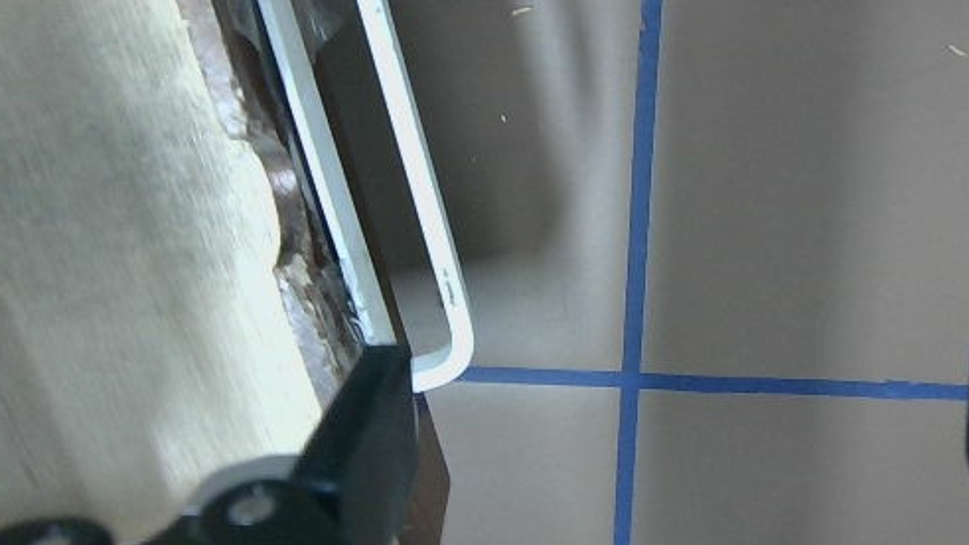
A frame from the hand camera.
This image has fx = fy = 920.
Prompt: How far am I from the handle, measured at the fingertips?
Response: 183 mm

